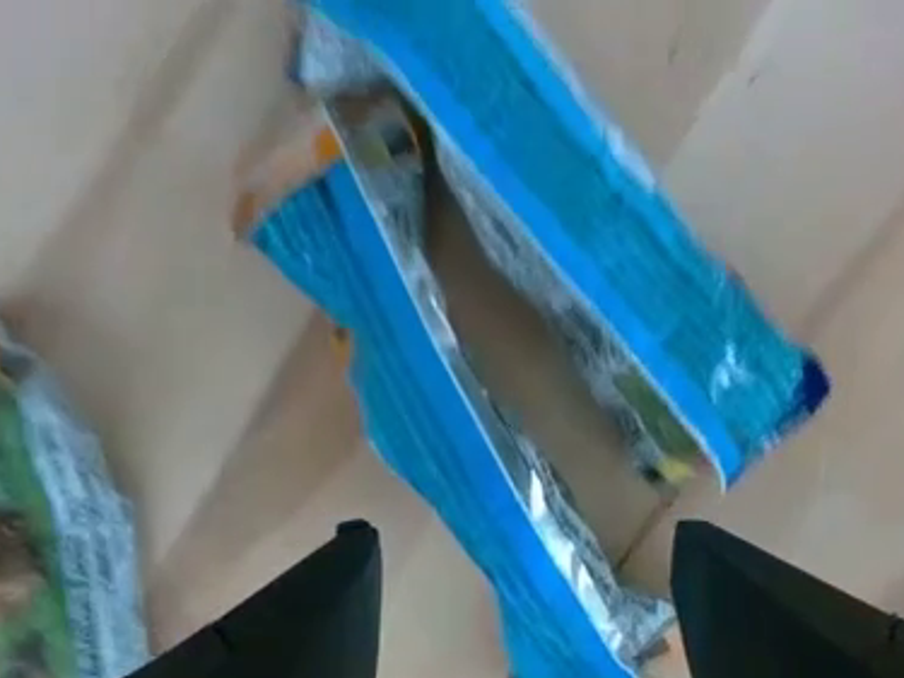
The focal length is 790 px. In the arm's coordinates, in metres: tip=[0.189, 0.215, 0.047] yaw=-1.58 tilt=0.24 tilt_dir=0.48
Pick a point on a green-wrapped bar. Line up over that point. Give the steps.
Green-wrapped bar: pixel (42, 544)
Going straight down, the gripper lands at: (550, 514)
Gap right in the picture: about -0.100 m
Gap up in the picture: about -0.012 m
Picture right, in the arm's axes = (cos(yaw), sin(yaw)) = (cos(-1.58), sin(-1.58)) = (-0.009, -1.000)
Picture up, in the arm's axes = (-sin(yaw), cos(yaw)) = (1.000, -0.009)
Move = gap right * picture right + gap up * picture up = -0.100 * (-0.009, -1.000) + (-0.012) * (1.000, -0.009) = (-0.011, 0.100) m
Goal = tip + move = (0.189, 0.215) + (-0.011, 0.100) = (0.178, 0.315) m
Distance to move = sqrt((-0.011)^2 + 0.100^2) = 0.101 m
Lined up already (within 0.02 m)? 0.101 >= 0.02, so no
